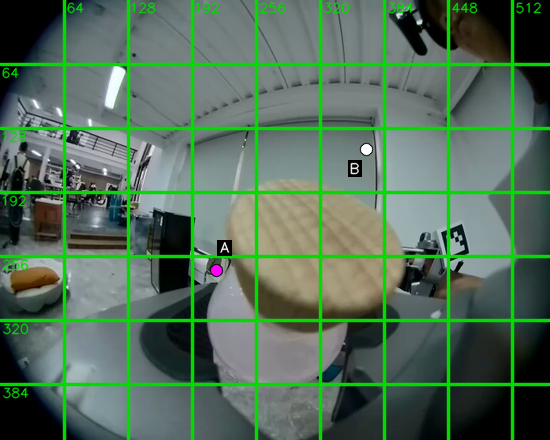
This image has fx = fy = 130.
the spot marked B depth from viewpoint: 4 ft.
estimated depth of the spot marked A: 5 ft.
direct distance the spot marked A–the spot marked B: 8 ft.
